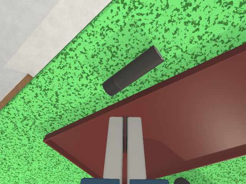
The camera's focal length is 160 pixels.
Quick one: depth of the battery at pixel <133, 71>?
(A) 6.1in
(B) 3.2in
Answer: (A) 6.1in
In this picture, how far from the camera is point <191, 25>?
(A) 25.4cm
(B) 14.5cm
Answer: (B) 14.5cm
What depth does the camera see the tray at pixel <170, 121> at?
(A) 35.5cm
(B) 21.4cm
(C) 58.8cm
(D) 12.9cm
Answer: (B) 21.4cm
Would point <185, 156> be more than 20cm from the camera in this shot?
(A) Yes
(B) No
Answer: (A) Yes
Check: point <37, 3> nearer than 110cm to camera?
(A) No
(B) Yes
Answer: (B) Yes
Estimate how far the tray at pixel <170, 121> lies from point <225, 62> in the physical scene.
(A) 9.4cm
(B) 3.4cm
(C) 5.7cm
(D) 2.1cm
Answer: (A) 9.4cm
